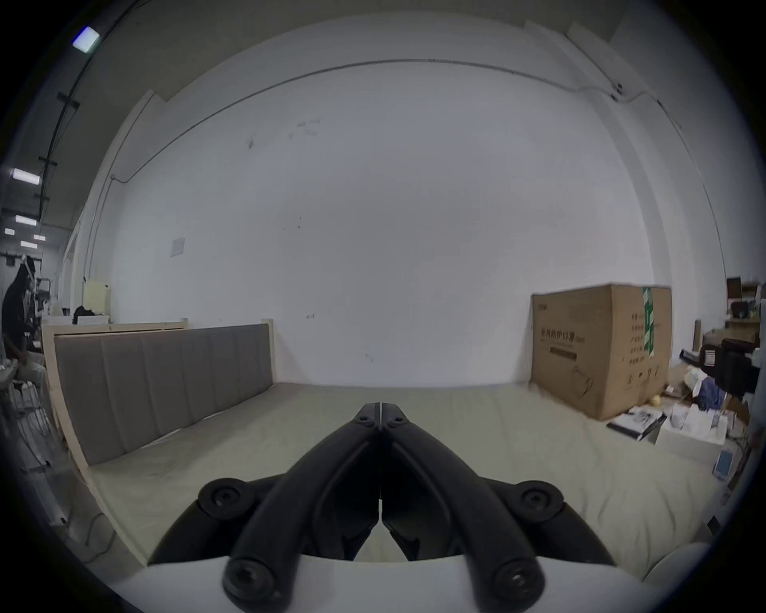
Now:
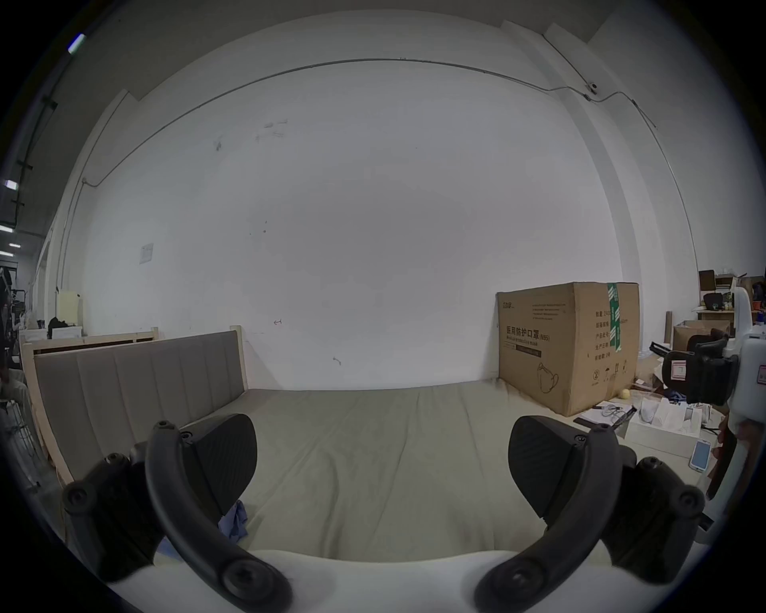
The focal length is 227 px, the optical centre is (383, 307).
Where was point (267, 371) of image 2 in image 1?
[297, 365]
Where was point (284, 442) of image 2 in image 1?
[312, 436]
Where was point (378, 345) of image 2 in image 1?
[412, 343]
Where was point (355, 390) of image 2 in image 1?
[385, 388]
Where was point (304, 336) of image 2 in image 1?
[337, 331]
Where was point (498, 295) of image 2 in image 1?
[533, 296]
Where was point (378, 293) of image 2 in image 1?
[413, 290]
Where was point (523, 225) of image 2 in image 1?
[558, 226]
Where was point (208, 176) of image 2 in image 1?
[241, 172]
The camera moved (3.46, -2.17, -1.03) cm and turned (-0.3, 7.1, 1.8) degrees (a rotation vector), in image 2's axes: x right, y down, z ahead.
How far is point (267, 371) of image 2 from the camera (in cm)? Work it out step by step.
Match in image 1: (297, 365)
Lens distortion: too large to triangulate
Depth ≈ 117.5 cm
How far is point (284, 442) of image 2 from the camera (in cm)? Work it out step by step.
Match in image 1: (312, 436)
Lens distortion: too large to triangulate
Depth ≈ 61.8 cm
